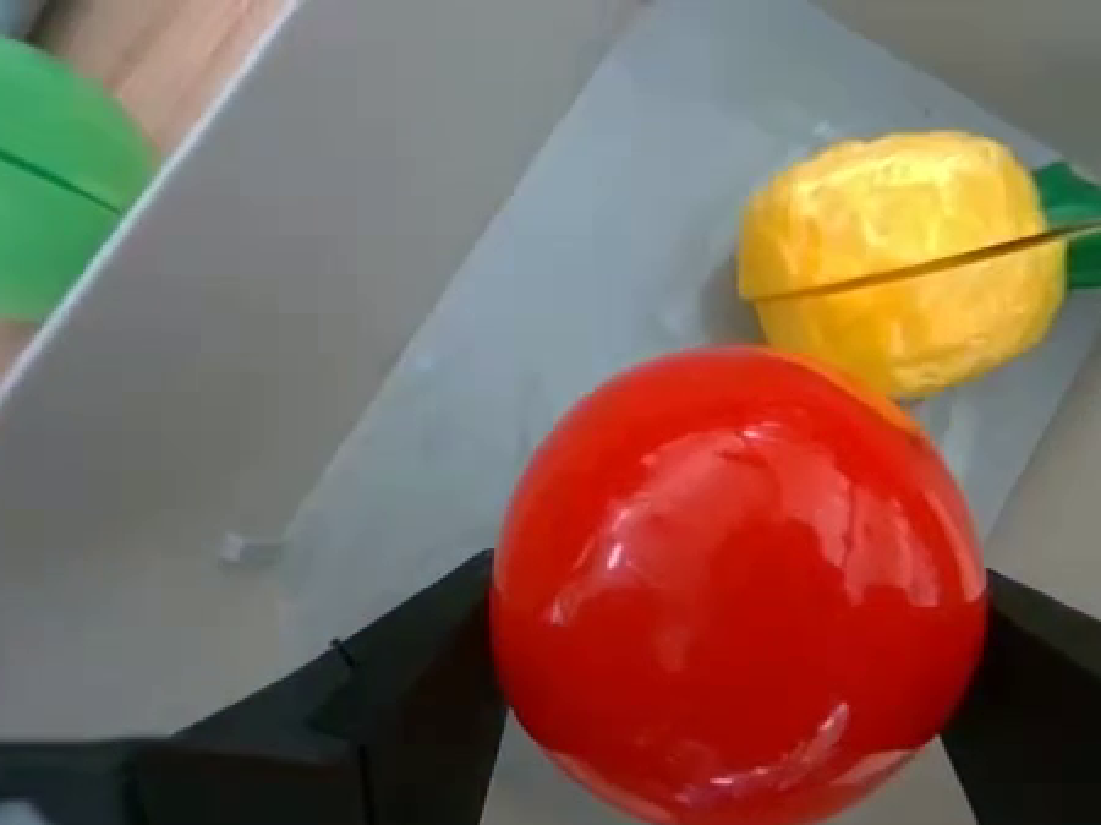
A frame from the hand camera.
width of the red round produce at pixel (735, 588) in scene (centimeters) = 5.1
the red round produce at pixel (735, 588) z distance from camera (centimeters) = 7.5
